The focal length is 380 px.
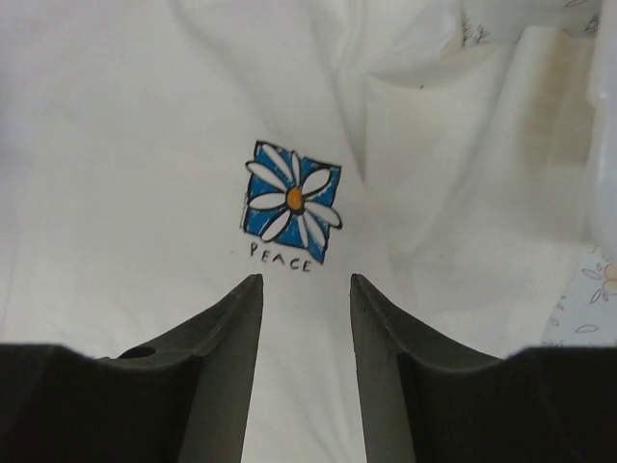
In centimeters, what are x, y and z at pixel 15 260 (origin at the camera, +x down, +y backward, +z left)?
(2.3, -34.6, 27.1)

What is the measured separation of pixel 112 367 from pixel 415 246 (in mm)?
222

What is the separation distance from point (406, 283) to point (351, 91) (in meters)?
0.129

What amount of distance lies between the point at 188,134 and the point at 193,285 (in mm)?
116

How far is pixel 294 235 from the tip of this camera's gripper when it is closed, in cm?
12.0

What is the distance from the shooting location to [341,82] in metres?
0.240

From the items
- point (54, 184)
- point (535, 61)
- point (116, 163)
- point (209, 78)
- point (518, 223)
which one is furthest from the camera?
point (54, 184)

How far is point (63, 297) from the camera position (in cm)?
33.7

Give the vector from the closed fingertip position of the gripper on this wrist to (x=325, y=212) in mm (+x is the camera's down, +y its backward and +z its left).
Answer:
(-35, -108, -13)

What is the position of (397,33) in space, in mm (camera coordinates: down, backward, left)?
(-121, -225, -53)

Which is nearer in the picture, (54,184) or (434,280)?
(434,280)

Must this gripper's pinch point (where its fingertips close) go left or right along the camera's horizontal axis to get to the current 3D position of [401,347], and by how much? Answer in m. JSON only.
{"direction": "right", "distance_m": 0.021}

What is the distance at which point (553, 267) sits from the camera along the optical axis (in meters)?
0.228

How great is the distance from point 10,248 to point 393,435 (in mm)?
400

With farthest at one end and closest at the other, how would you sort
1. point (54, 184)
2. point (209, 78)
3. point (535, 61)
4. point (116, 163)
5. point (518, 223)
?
point (54, 184)
point (116, 163)
point (209, 78)
point (518, 223)
point (535, 61)

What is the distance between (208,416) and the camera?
7.2 centimetres

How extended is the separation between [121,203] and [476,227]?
26.3 cm

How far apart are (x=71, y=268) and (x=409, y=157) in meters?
0.296

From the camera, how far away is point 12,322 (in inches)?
14.28

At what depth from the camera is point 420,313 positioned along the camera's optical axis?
0.253 meters

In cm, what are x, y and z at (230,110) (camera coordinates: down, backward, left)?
(-8.7, -26.3, 5.4)

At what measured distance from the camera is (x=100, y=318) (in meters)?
0.331

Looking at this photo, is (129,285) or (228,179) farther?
(129,285)

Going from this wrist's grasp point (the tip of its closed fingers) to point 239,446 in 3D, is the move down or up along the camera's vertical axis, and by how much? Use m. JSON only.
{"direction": "down", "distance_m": 0.039}

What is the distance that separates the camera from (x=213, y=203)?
0.280 m

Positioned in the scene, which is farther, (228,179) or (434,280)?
(228,179)

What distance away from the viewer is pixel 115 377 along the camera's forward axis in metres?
0.043
